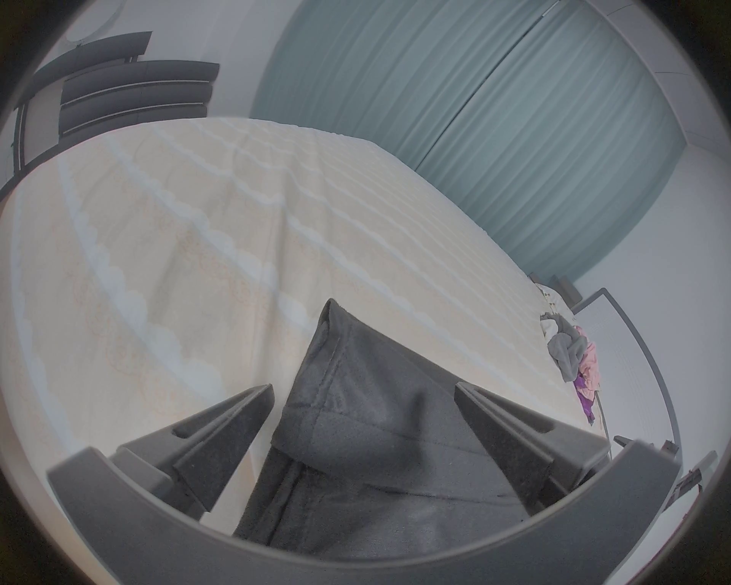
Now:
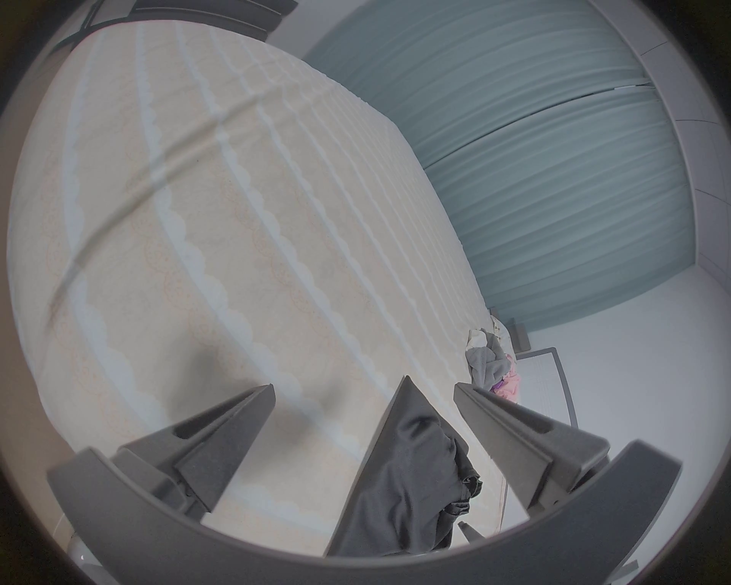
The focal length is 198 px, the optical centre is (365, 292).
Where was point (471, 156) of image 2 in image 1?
[454, 139]
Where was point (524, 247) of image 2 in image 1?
[539, 205]
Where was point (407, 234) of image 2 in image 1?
[471, 271]
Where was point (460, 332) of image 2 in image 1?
[537, 333]
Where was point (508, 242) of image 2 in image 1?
[523, 206]
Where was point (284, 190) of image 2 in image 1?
[400, 330]
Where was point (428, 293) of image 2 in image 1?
[510, 321]
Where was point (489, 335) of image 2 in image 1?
[556, 318]
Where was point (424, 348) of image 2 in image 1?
[533, 380]
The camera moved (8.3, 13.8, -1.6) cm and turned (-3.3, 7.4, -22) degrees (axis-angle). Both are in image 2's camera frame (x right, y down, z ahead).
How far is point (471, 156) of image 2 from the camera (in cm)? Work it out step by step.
Same point in image 1: (454, 139)
Lens distortion: too large to triangulate
Depth by eye: about 111.2 cm
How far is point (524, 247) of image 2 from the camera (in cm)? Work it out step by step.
Same point in image 1: (539, 205)
Lens distortion: too large to triangulate
Depth by eye: about 124.7 cm
